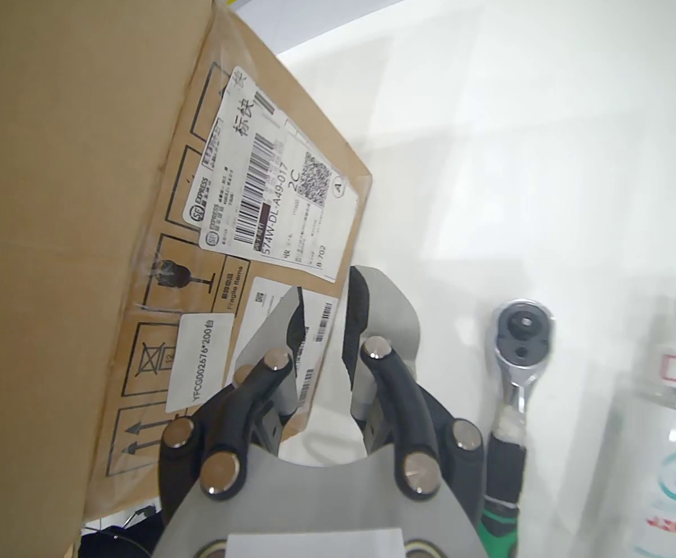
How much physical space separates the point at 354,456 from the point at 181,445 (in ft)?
0.598

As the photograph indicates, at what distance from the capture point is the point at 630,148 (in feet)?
0.460

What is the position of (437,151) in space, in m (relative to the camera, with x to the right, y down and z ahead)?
(0.077, -0.098, 0.203)

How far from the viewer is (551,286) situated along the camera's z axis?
0.157 meters

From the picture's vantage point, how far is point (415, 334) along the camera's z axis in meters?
0.090

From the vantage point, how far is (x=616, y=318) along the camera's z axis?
139 mm

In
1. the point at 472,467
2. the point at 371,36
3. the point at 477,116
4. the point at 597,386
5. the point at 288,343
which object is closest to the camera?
the point at 472,467

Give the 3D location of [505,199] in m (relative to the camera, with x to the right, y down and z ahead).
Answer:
(0.111, -0.052, 0.175)

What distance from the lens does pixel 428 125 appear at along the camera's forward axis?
209 millimetres

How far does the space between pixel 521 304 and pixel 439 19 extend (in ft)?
0.811

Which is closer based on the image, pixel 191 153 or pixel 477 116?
pixel 191 153

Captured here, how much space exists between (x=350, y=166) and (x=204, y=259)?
132 mm

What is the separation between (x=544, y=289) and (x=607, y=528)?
0.131m

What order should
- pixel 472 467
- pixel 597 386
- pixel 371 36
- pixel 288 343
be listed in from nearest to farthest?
pixel 472 467
pixel 288 343
pixel 597 386
pixel 371 36

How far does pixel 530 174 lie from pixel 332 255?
14.5cm

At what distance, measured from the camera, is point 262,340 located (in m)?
0.092

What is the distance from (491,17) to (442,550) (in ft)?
1.016

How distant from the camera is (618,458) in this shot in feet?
0.431

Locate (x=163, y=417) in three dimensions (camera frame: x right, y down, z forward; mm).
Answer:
(-84, 66, 130)

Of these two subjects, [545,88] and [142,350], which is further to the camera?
[545,88]

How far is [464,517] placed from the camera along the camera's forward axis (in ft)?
0.179

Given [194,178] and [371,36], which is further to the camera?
[371,36]

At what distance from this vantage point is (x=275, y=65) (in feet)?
0.434
